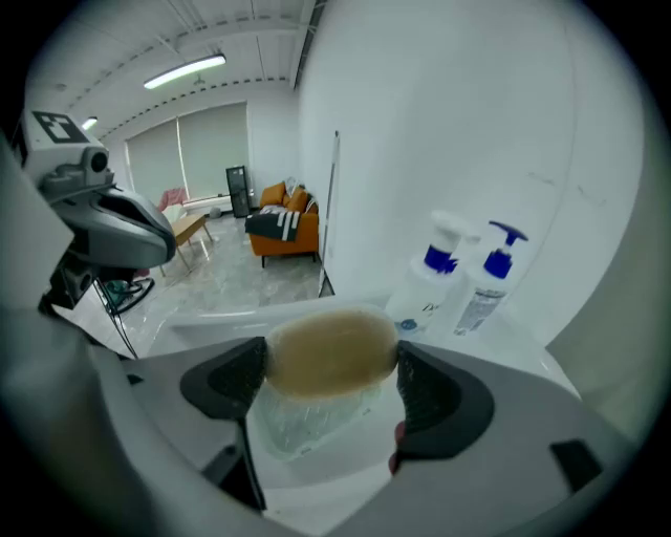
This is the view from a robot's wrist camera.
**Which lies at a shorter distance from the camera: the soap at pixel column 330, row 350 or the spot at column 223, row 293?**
The soap at pixel column 330, row 350.

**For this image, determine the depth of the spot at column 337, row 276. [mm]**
Approximately 1131 millimetres.

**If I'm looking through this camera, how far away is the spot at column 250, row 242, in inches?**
Approximately 83.5 inches.

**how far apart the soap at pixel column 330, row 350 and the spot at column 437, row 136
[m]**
Approximately 0.408 metres.

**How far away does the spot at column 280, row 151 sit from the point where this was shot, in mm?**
Approximately 2852 millimetres.

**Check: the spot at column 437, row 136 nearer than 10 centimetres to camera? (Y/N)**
N.

